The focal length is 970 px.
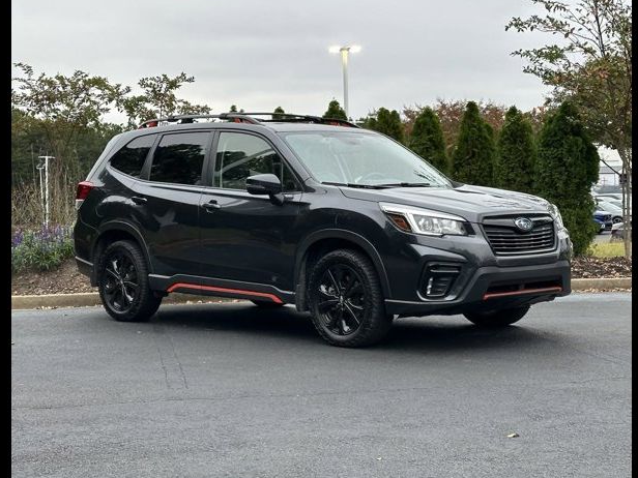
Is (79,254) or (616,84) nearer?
(79,254)

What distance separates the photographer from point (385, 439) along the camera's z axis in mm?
5210

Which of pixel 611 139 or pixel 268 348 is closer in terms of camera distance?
pixel 268 348

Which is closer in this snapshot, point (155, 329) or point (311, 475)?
point (311, 475)

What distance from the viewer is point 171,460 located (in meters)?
4.85

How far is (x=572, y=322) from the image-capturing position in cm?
961

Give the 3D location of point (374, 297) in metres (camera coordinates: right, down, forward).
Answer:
(0.45, 0.47, 7.85)

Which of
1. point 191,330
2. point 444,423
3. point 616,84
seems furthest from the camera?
point 616,84

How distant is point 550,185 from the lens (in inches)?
624

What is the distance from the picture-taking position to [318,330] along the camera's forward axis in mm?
8313

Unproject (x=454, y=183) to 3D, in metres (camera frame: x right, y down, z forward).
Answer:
(1.29, -0.53, 9.27)

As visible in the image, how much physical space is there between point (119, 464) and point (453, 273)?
359cm

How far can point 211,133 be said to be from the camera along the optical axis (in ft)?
30.8

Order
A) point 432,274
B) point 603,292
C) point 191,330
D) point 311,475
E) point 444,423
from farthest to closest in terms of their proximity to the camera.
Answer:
point 603,292 → point 191,330 → point 432,274 → point 444,423 → point 311,475

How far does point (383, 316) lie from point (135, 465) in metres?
3.47

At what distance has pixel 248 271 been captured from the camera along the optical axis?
28.8ft

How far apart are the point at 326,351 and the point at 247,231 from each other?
4.59 ft

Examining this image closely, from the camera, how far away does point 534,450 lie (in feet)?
16.2

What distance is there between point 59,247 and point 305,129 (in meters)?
6.05

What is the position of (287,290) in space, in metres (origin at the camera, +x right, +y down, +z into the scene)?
(-0.28, 0.45, 8.52)

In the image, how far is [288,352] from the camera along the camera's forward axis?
8126 mm

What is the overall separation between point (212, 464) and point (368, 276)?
333cm

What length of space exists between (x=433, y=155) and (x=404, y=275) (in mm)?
10157
